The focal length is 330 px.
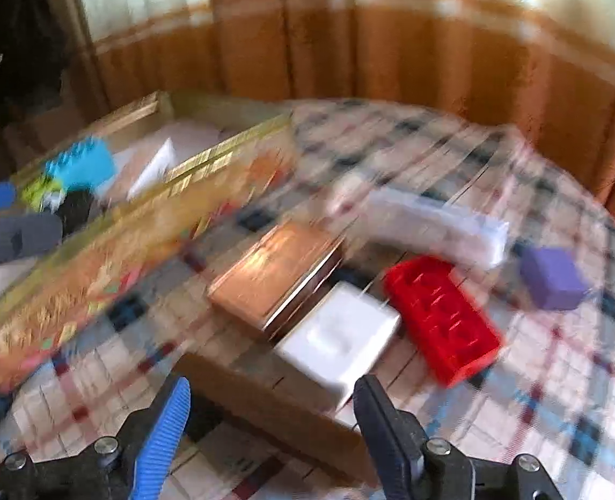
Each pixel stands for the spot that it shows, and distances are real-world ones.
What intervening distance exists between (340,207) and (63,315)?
193mm

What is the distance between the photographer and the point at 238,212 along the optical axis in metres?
0.237

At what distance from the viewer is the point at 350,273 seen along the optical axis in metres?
0.190

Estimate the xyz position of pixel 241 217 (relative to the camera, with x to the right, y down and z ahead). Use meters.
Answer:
(-0.047, -0.024, 0.233)

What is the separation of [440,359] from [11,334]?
0.211 m

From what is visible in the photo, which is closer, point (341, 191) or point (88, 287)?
point (88, 287)

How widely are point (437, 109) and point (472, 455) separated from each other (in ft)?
1.982

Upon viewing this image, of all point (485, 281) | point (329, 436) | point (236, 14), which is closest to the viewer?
point (329, 436)

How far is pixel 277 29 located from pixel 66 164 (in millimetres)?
599

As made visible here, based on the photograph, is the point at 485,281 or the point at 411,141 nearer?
the point at 485,281

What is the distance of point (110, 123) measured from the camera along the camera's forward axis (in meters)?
0.290

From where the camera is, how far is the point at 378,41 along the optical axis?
21.31 inches

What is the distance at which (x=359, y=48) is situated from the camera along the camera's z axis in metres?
0.568

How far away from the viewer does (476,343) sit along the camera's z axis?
0.421ft

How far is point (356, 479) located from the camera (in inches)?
3.88

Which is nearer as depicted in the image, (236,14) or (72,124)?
(236,14)

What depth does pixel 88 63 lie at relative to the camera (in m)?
1.075

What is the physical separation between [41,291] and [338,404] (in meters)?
0.154

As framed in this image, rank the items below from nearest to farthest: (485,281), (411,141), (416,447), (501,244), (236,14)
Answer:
(416,447) → (501,244) → (485,281) → (411,141) → (236,14)

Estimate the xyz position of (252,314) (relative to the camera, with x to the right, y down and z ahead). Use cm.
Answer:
(-2.5, 3.0, 14.9)

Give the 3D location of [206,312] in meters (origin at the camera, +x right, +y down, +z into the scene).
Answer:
(-0.055, 0.034, 0.173)

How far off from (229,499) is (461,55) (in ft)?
2.192

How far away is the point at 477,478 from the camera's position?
60 mm
